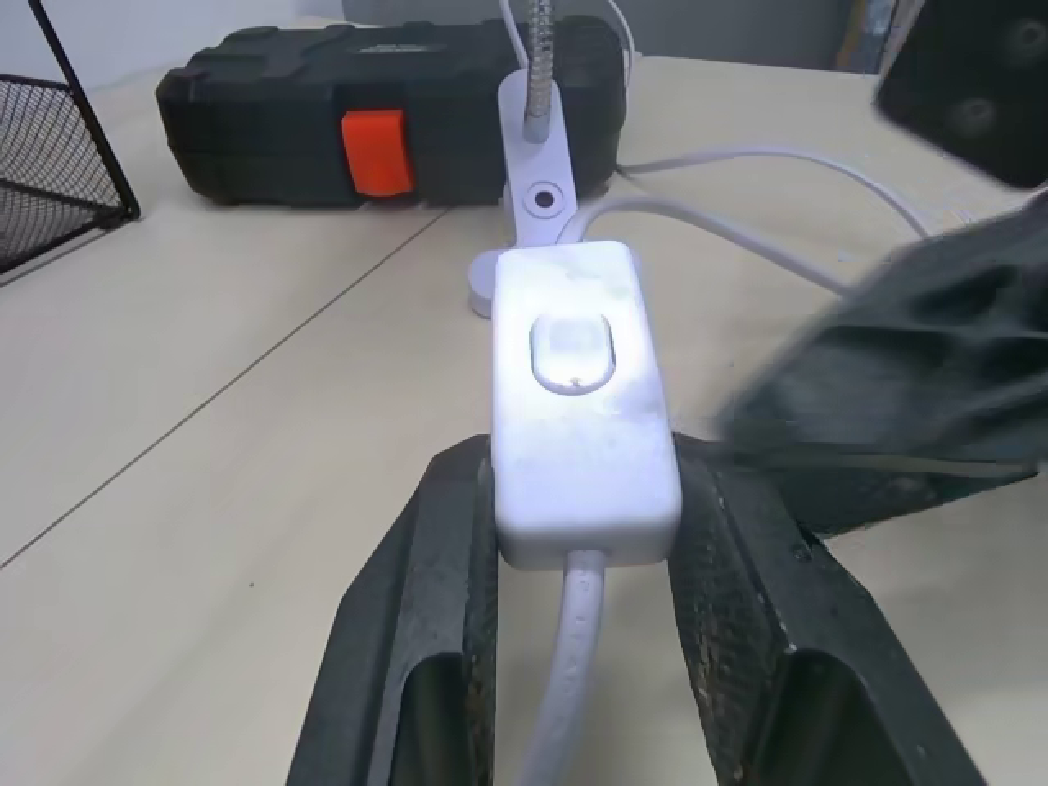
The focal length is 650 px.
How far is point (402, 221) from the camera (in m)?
0.335
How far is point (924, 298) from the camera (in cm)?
7.9
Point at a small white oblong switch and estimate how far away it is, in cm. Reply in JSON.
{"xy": [575, 387], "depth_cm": 8.6}
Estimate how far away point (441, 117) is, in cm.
30.4
